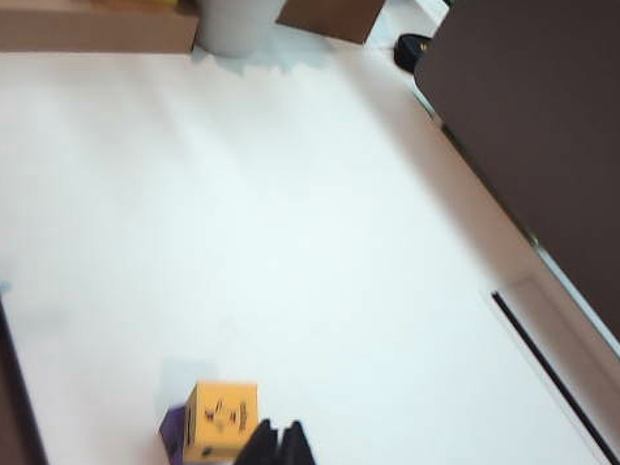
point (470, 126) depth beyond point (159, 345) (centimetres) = 33.4
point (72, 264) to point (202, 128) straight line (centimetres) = 27.2
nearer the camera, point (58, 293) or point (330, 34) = point (58, 293)
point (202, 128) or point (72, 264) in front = point (72, 264)
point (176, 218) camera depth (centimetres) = 70.1
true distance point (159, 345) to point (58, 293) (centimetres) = 11.1
